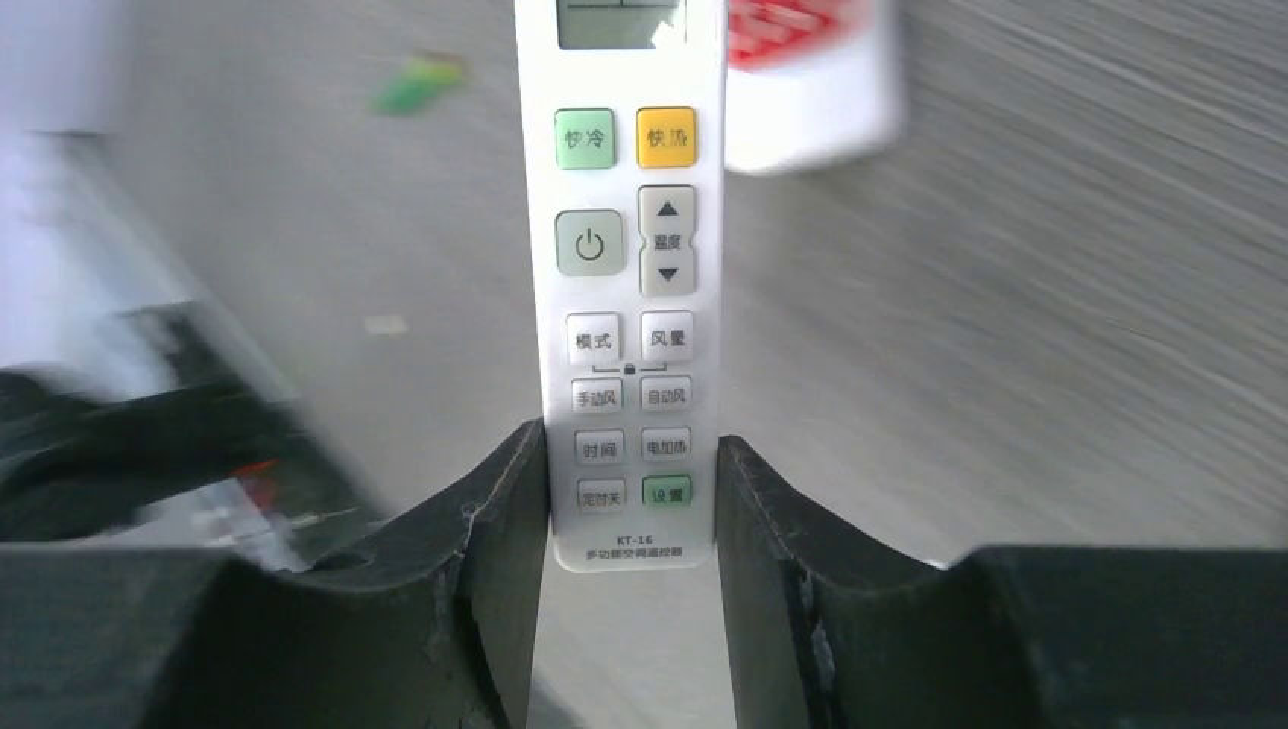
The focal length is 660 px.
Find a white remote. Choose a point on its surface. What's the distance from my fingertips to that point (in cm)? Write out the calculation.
Where the fingertips would meet: pixel (634, 441), depth ≈ 14.9 cm
White remote: pixel (618, 56), depth ≈ 10.7 cm
Ahead = object depth - fingertip depth = 10.7 - 14.9 = -4.2 cm
Right of the fingertips ≈ -0.2 cm
Down from the fingertips ≈ -6.8 cm
Straight-line distance = √(ahead² + right² + down²) = √((-4.2)² + (-0.2)² + (-6.8)²) = 8.0 cm
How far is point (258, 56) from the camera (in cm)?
37.9
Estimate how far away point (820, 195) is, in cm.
21.6
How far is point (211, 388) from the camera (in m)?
0.393
